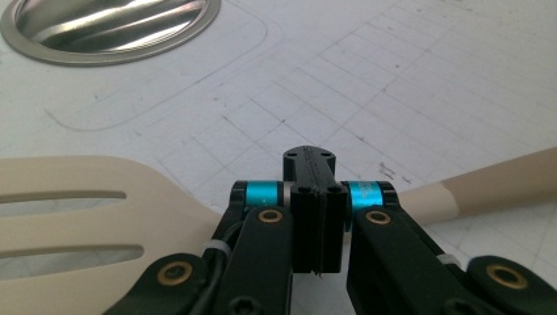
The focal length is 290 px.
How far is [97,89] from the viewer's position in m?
0.161

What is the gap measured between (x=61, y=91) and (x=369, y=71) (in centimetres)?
18.1

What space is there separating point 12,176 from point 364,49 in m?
0.192

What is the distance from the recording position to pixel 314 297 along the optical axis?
0.101 meters

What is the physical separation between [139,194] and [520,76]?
227 mm

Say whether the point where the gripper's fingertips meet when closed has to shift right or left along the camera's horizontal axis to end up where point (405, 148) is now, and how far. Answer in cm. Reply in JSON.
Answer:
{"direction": "right", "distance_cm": 5.4}

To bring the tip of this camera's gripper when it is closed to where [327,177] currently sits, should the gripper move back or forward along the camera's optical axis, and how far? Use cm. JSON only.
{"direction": "back", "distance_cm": 3.5}

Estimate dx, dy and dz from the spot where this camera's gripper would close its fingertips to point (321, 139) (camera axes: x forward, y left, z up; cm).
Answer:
(3.1, -1.2, 1.6)

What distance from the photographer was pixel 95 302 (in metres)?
0.076

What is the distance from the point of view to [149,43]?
183 mm

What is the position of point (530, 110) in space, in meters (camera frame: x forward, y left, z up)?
(0.162, -0.144, 0.027)

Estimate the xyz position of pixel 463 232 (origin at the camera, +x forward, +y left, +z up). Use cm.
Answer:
(11.7, -7.6, -3.1)

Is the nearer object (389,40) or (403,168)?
(403,168)

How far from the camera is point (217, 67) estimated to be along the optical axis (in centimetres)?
17.5

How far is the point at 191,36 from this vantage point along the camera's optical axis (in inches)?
7.51

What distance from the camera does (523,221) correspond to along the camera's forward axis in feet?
0.398

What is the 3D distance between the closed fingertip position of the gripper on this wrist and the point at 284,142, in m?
0.033

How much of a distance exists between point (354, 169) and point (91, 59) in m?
0.167

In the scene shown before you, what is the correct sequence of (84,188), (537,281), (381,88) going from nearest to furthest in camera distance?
1. (537,281)
2. (84,188)
3. (381,88)

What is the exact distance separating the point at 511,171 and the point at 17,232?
0.584 feet

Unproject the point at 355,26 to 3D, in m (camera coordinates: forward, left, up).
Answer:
(0.208, -0.056, 0.096)

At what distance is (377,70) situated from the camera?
0.586 feet

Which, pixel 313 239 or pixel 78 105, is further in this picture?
pixel 78 105

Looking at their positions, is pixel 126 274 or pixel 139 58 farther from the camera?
pixel 139 58

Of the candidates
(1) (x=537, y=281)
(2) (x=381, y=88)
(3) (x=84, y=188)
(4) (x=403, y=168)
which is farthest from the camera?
(2) (x=381, y=88)

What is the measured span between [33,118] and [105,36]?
0.233 feet

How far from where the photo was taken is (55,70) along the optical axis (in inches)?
6.68
